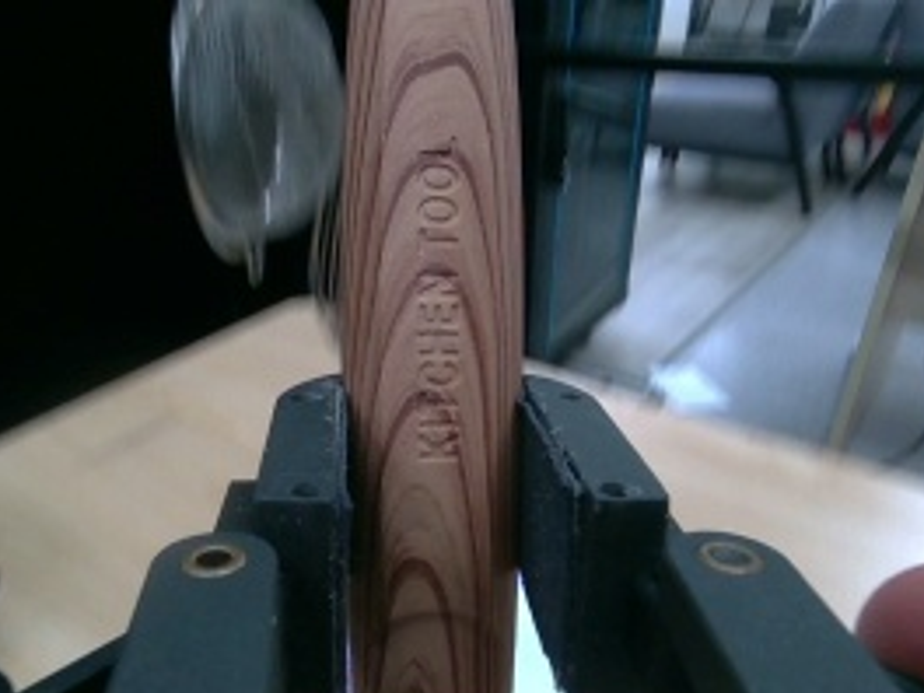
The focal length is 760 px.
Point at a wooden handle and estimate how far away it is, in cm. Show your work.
Position in the image: (432, 176)
Edges: (344, 376), (519, 376)
Apparent span = 519 - 344 = 175 px
Physical span ~ 2.1 cm
Distance from the camera = focal length * physical span / apparent span = 760 * 2.1 / 175 = 9.1 cm
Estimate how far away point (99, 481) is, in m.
0.479
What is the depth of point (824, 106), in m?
2.799
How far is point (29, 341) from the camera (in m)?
1.254
